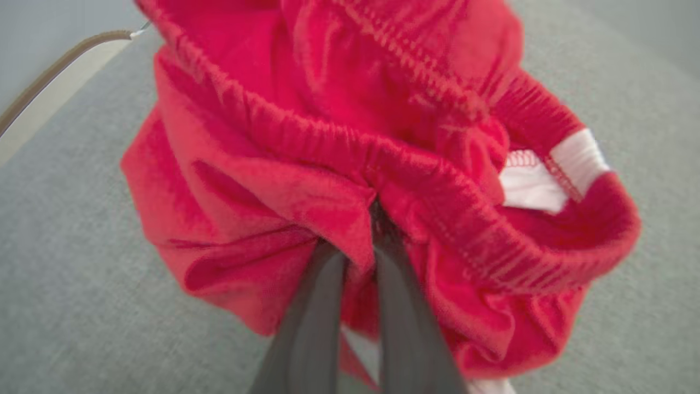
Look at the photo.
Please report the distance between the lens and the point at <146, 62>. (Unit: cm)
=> 11.5
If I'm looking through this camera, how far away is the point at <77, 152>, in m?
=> 0.098
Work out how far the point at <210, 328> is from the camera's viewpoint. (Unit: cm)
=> 8.3
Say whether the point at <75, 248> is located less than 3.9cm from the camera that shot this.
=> No
